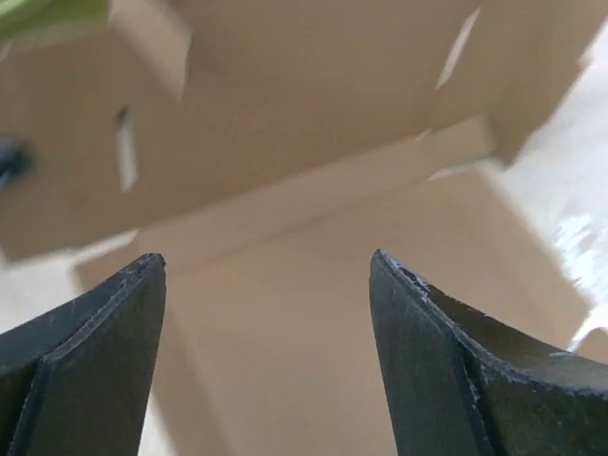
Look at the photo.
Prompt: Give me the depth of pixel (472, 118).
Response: ~0.33 metres

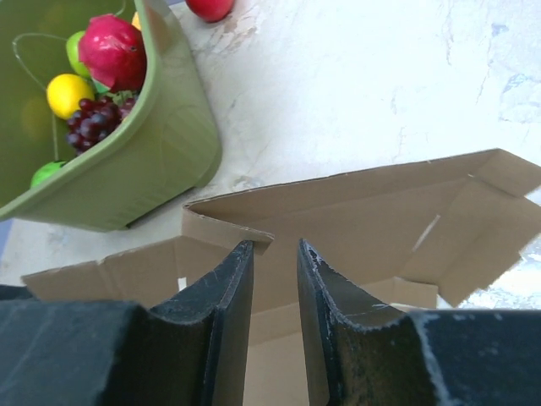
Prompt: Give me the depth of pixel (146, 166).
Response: ~0.35 metres

